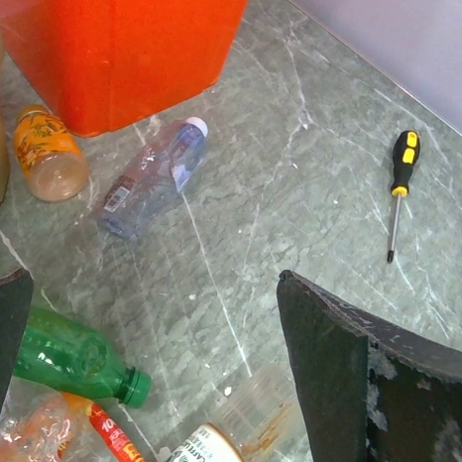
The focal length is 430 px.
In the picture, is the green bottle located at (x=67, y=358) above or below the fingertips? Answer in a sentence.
In the picture, the green bottle located at (x=67, y=358) is below the fingertips.
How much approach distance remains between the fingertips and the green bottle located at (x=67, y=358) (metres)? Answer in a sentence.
Moving straight along its axis, the tool tip reaches the level of the green bottle located at (x=67, y=358) after 0.051m.
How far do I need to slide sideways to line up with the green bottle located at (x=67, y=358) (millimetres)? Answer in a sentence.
The lateral offset of the green bottle located at (x=67, y=358) from the gripper fingertips is 75mm to the left.
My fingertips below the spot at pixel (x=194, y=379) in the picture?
No.
